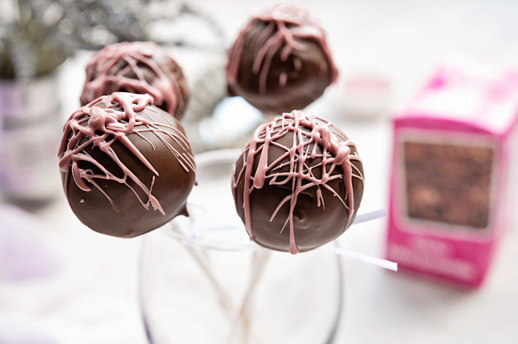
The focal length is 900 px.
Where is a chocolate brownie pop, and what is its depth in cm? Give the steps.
Position in the image: (125, 165)
Edges: (101, 97), (149, 230)
Apparent span = √((149 - 101)² + (230 - 97)²) = 141 px
Real span ≈ 4.0 cm
Depth = focal length × real span / apparent span = 900 × 4.0 / 141 = 25.5 cm
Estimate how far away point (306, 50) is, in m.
0.300
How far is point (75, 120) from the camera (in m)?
0.255
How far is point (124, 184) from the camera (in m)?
0.249
